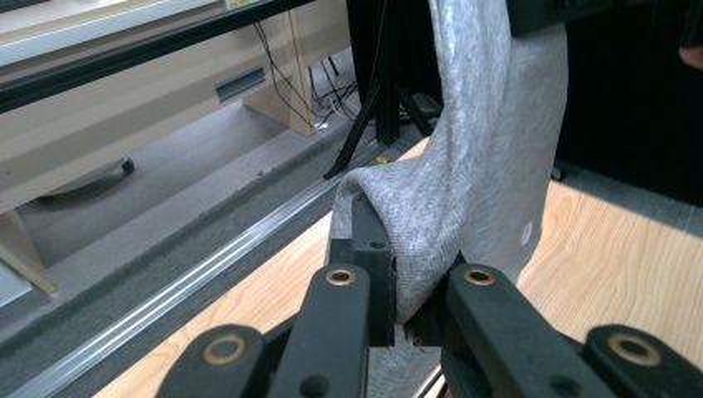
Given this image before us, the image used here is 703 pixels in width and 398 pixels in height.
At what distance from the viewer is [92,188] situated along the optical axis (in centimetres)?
155.3

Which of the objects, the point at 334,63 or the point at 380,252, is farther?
the point at 334,63

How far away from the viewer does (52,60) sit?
909 mm

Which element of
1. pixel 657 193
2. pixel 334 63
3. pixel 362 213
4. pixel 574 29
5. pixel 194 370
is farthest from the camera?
pixel 334 63

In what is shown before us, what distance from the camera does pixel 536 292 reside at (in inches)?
15.67

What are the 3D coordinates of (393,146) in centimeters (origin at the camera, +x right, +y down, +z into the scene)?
(18.9, -23.8, 163.7)

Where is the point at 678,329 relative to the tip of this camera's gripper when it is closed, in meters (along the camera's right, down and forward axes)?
(0.317, 0.122, 0.244)

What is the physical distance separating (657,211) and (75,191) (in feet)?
7.507

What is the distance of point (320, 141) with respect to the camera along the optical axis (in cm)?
168.2

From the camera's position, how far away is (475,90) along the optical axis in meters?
0.085

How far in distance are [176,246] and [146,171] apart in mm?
533

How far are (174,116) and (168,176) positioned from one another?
0.440 meters

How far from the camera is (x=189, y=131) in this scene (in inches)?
71.64

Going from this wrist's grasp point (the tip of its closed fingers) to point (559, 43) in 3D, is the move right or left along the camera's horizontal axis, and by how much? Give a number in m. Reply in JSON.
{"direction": "right", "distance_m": 0.083}

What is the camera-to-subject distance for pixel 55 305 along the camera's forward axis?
1.143 meters

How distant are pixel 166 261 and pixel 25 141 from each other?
0.518 meters

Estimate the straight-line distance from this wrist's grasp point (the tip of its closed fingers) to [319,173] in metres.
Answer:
1.419

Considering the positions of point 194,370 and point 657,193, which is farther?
point 657,193

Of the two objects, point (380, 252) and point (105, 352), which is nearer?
point (380, 252)

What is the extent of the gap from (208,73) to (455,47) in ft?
4.409

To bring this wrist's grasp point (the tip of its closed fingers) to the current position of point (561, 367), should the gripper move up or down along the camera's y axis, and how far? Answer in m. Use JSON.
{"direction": "down", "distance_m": 0.016}

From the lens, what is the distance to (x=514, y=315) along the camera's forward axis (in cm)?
6.3

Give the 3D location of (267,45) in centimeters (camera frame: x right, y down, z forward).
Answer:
(-32.0, -58.3, 136.1)

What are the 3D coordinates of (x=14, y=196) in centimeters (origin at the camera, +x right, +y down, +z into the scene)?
(-94.8, -0.8, 100.2)

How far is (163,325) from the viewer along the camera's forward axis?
1.072 m

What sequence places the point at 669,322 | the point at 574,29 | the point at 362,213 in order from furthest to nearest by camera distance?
the point at 574,29
the point at 669,322
the point at 362,213

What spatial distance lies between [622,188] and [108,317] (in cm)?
181.8
